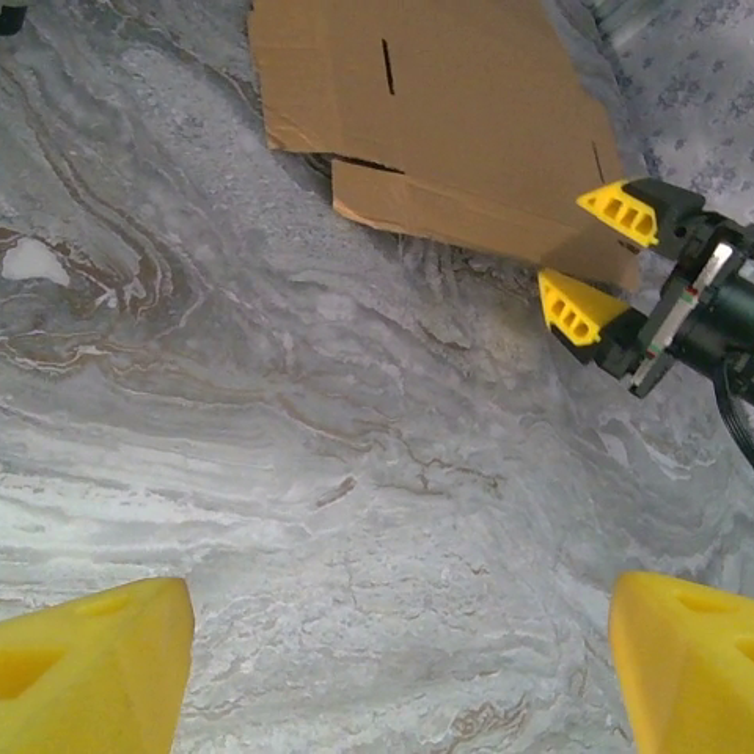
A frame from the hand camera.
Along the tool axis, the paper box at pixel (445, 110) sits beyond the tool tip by 14.3 in.
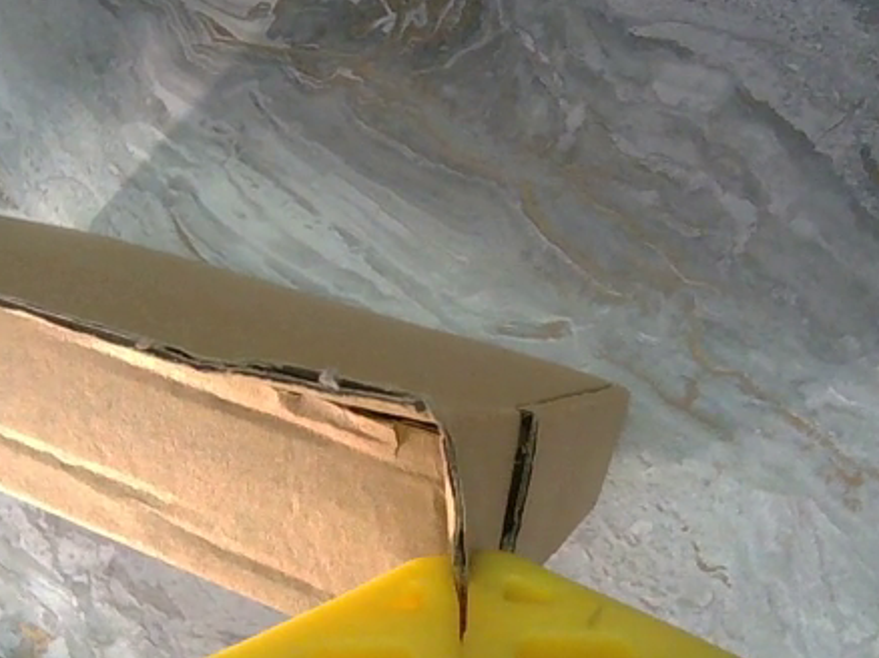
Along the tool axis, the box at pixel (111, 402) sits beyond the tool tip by 1.0 in.
